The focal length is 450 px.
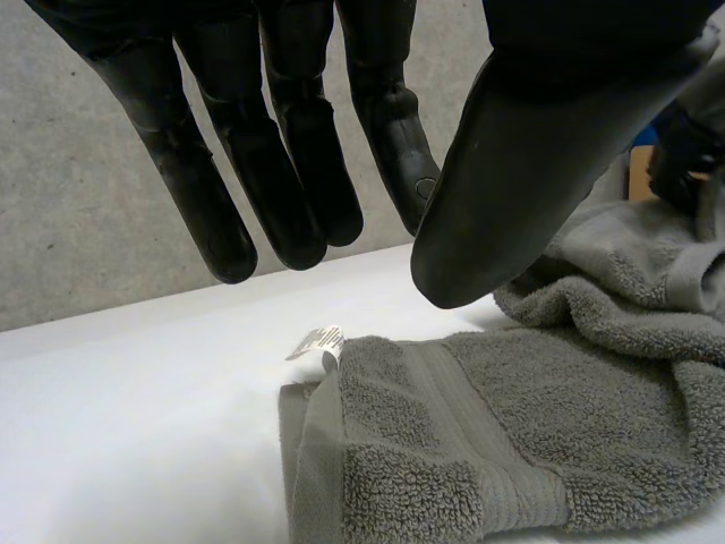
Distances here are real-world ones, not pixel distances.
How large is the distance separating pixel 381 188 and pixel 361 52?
2.398ft

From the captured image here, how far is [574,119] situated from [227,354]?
0.382m

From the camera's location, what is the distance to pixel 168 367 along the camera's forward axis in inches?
15.07

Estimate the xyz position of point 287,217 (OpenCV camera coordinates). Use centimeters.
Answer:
(-2.3, -1.8, 13.5)

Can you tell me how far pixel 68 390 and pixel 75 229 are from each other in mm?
326

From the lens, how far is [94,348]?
456 millimetres

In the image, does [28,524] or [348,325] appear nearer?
[28,524]

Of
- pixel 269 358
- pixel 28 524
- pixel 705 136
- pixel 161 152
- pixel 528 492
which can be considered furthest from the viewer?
pixel 269 358

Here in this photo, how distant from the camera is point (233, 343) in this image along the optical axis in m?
0.423

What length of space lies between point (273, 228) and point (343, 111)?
711 mm

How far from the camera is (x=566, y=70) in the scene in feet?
0.196

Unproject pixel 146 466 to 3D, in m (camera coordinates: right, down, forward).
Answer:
(-0.121, 0.106, 0.246)

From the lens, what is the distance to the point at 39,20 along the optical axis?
54.8 cm

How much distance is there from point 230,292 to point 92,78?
13.28 inches

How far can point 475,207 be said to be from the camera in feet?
0.274

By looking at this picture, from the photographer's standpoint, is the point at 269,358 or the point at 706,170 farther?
the point at 269,358

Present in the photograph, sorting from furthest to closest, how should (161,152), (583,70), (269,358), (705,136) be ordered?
1. (269,358)
2. (705,136)
3. (161,152)
4. (583,70)

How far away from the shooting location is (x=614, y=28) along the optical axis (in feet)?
0.178

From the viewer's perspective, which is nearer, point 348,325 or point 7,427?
point 7,427

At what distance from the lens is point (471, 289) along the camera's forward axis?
3.93 inches

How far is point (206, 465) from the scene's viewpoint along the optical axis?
0.241m

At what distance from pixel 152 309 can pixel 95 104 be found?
286 mm

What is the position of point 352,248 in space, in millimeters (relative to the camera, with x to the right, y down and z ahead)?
(-20, -51, 844)
